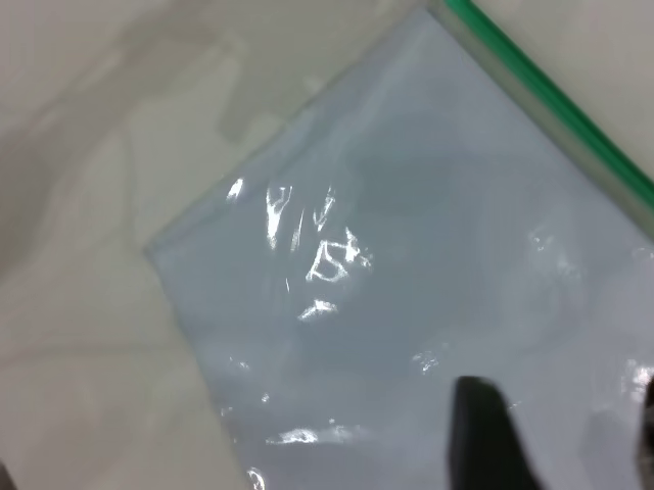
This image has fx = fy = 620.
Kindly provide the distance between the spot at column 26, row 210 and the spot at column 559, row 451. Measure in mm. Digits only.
399
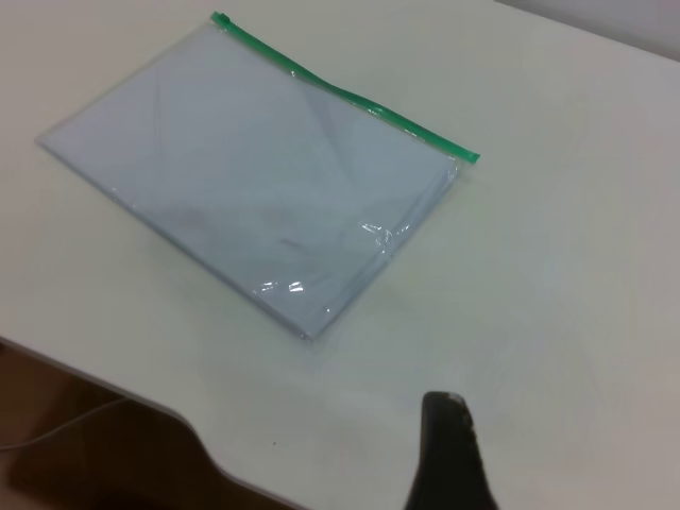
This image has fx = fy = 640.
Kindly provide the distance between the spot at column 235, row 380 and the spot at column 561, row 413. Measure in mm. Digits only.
244
